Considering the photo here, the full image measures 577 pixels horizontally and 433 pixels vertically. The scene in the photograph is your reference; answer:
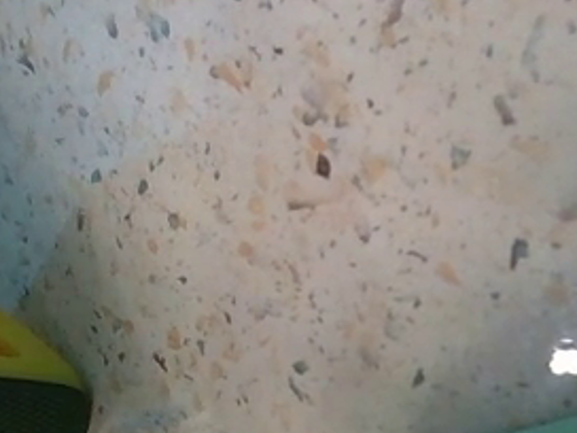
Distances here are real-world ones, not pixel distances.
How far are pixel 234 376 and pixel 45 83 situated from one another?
0.047m

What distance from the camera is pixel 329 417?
87 mm

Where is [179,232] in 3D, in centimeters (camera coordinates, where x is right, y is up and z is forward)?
(-1.3, -0.2, 10.0)

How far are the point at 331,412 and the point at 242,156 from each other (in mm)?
29

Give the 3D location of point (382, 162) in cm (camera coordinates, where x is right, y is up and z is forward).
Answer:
(0.9, 0.5, 7.6)

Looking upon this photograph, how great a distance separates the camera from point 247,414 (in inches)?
3.81

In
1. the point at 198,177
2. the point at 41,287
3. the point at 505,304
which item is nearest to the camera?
the point at 505,304

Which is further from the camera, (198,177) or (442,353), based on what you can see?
(198,177)

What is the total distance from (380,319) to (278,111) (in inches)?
0.90

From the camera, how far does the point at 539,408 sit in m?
0.068

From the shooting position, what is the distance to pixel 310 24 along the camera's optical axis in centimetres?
7.9

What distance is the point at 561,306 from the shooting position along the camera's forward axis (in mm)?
65

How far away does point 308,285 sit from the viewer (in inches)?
3.36

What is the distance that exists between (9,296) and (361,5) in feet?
0.279

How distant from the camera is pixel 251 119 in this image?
87 mm

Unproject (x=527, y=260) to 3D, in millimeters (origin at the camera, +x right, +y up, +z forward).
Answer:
(19, -4, 67)

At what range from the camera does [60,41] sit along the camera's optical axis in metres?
0.110

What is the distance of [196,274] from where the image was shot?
0.324 feet

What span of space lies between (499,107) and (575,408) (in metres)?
0.025

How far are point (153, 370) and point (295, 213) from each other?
0.121 feet

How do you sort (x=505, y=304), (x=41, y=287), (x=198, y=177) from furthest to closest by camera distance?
(x=41, y=287) > (x=198, y=177) > (x=505, y=304)

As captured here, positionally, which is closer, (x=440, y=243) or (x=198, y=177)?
(x=440, y=243)

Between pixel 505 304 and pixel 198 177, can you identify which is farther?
pixel 198 177
